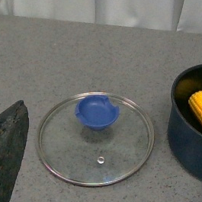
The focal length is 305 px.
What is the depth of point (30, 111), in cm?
48.3
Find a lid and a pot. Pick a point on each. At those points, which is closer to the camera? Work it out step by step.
Lid: pixel (64, 147), depth ~ 42.5 cm
Pot: pixel (201, 151), depth ~ 36.4 cm
Comparison: 36.4 < 42.5
Closer to the camera: pot
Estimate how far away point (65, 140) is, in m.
0.43
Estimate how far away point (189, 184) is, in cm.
39.1
